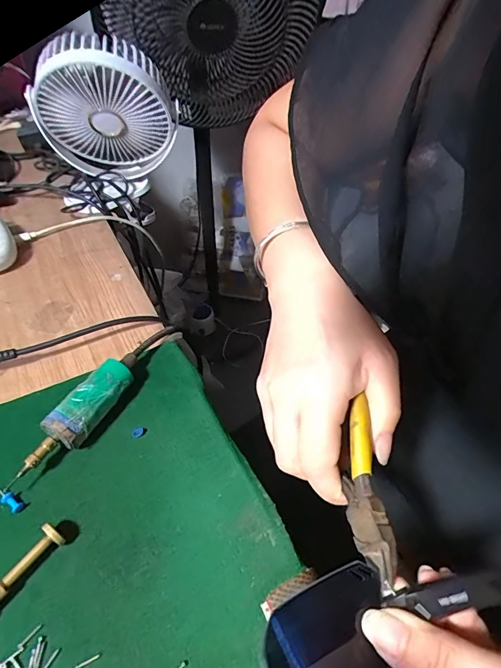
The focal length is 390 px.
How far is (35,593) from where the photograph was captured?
8.57 inches

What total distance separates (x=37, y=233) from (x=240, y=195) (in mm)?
1032

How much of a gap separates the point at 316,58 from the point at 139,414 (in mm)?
271

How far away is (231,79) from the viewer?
0.89 metres

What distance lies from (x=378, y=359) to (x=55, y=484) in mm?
219

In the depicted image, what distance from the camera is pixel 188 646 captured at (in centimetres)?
20.3

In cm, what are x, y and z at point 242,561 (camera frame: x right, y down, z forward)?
(-0.5, 13.1, 22.8)

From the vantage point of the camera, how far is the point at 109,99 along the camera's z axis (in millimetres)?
437

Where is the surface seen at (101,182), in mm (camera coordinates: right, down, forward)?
(-193, -196, 511)

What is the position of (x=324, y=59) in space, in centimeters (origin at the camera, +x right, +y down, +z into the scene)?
(4.7, -17.5, 25.1)

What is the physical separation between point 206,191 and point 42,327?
91.0cm

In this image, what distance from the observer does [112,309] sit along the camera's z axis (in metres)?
0.37

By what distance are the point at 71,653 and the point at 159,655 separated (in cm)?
4.4

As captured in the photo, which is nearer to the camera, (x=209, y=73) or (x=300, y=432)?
(x=300, y=432)

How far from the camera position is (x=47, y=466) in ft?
0.88

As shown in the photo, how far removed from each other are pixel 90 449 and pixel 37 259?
0.25m

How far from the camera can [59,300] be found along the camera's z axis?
14.84 inches

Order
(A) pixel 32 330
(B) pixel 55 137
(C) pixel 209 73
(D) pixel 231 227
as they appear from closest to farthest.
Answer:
(A) pixel 32 330
(B) pixel 55 137
(C) pixel 209 73
(D) pixel 231 227

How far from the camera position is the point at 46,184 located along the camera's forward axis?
0.52 metres

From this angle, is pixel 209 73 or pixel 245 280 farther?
pixel 245 280

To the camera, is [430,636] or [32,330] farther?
[32,330]

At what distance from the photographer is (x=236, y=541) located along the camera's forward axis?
0.770ft

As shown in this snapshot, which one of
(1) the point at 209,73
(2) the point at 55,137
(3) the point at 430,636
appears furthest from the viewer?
(1) the point at 209,73
